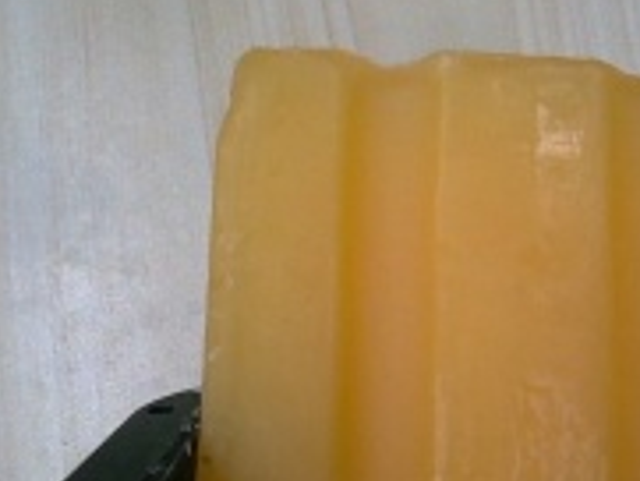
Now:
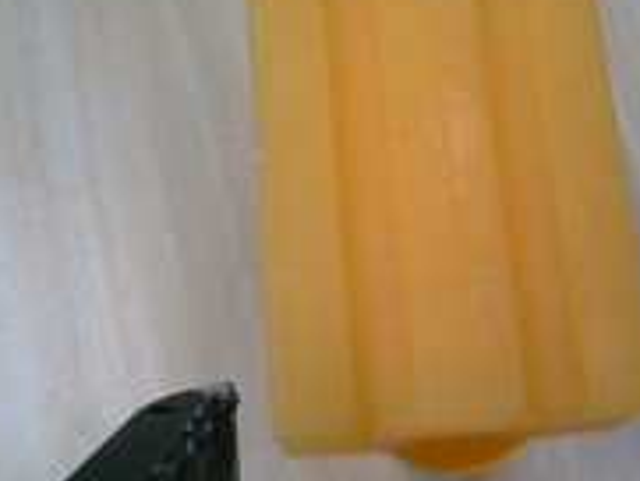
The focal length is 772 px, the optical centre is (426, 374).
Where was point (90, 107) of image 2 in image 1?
[64, 190]
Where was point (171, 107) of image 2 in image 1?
[169, 199]
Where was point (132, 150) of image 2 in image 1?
[113, 255]
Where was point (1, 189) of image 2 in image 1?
out of view
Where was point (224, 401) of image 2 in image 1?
on the gripper
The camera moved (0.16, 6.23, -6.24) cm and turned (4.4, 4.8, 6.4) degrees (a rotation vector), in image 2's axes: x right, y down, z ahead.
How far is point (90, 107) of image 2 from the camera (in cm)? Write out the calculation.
Match in image 1: (64, 190)
Lens distortion: small
With the camera's turn undone = (64, 190) rotated by (-4.4, -4.8, -6.4) degrees = (-28, 291)
Disparity in y = 291 - 107 = 184 px
Pixels from centre = 291 - 374 = -83 px
Depth = (focal length * move down - pixels from centre * move ahead) / disparity = (772 * 6.23 - (-83) * (-6.24)) / 184 = (4809.56 - 517.92) / 184 = 4291.64 / 184 = 23.3 cm
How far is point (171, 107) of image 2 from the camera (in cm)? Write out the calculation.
Match in image 1: (169, 199)
Lens distortion: small
With the camera's turn undone = (169, 199) rotated by (-4.4, -4.8, -6.4) degrees = (84, 289)
Disparity in y = 289 - 107 = 182 px
Pixels from centre = 289 - 374 = -85 px
Depth = (focal length * move down - pixels from centre * move ahead) / disparity = (772 * 6.23 - (-85) * (-6.24)) / 182 = (4809.56 - 530.4) / 182 = 4279.16 / 182 = 23.5 cm
